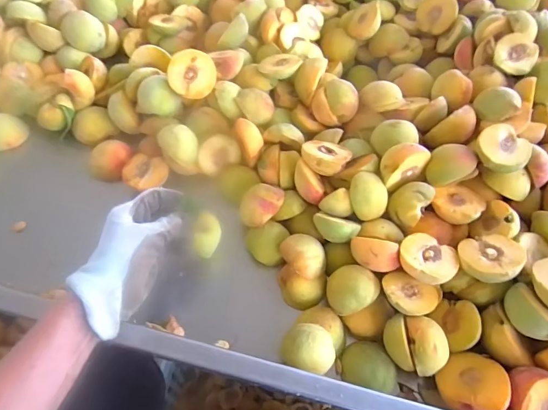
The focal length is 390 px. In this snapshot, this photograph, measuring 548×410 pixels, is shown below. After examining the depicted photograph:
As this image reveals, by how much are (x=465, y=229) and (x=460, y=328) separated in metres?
0.122

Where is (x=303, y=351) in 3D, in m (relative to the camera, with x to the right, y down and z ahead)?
(0.029, 0.144, 0.392)

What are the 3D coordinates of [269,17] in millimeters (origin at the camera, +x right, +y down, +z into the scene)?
(-7, -296, 601)

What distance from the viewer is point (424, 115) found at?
51.4cm

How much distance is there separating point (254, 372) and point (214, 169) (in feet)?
0.892

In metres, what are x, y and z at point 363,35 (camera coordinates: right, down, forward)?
(0.155, -0.292, 0.651)

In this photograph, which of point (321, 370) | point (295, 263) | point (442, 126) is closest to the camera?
point (321, 370)

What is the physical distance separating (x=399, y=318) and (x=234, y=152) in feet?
0.972

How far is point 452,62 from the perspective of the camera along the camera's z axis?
2.005 feet

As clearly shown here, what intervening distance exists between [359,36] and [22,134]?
558mm

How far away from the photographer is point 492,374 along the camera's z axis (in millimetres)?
385

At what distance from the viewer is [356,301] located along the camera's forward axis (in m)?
0.421

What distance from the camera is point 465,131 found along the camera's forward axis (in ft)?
1.630

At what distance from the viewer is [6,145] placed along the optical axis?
0.565 meters

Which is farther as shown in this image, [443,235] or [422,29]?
[422,29]

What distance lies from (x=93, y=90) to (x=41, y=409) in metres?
0.438

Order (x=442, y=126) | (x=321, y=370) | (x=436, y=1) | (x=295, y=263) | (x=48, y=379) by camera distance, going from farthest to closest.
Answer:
(x=436, y=1) → (x=442, y=126) → (x=295, y=263) → (x=321, y=370) → (x=48, y=379)

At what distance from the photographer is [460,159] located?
46.1 centimetres

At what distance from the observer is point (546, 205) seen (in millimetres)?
483

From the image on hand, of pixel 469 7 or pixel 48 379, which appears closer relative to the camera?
pixel 48 379

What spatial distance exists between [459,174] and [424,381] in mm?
236

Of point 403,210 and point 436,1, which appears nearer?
point 403,210

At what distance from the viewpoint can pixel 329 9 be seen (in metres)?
0.707
